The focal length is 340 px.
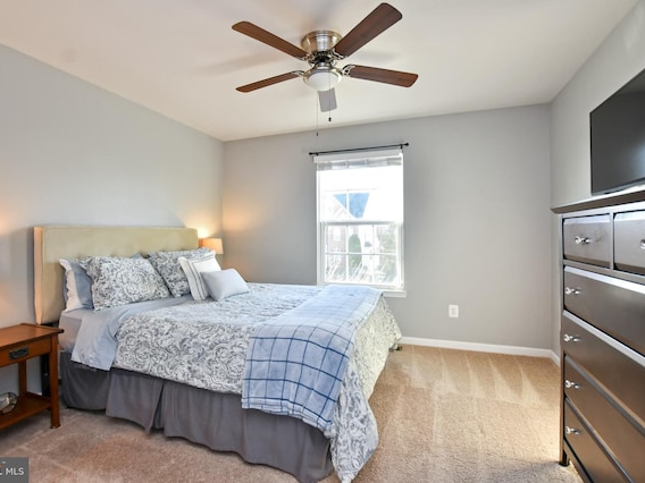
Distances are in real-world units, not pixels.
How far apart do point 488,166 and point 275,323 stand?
9.45 ft

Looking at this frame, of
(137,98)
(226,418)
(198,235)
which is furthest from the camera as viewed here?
(198,235)

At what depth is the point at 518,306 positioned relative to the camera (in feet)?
11.4

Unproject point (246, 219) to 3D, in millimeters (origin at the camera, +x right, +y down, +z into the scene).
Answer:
(-1017, -298, 4469)

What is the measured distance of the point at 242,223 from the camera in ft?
14.7

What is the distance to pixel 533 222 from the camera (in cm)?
344

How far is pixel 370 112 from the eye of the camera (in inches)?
141

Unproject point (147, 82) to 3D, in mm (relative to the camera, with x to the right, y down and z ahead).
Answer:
(-1480, -1344, 2781)

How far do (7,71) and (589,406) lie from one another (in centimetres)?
388

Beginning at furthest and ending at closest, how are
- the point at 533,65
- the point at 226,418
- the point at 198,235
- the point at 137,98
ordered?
the point at 198,235 > the point at 137,98 > the point at 533,65 > the point at 226,418

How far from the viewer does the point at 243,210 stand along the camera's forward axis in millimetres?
4479

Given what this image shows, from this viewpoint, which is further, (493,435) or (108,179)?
(108,179)

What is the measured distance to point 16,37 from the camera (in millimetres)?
2136

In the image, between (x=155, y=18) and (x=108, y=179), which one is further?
(x=108, y=179)

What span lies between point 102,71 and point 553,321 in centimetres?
459

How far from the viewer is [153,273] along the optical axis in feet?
9.10

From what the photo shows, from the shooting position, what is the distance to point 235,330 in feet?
6.18

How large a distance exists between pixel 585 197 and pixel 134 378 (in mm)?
3443

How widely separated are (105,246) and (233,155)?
2.20 metres

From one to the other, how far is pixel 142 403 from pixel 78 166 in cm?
197

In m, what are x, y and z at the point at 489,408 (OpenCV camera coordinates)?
(1.18, 1.19, 2.41)

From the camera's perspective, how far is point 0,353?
183cm

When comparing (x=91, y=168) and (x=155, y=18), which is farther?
(x=91, y=168)
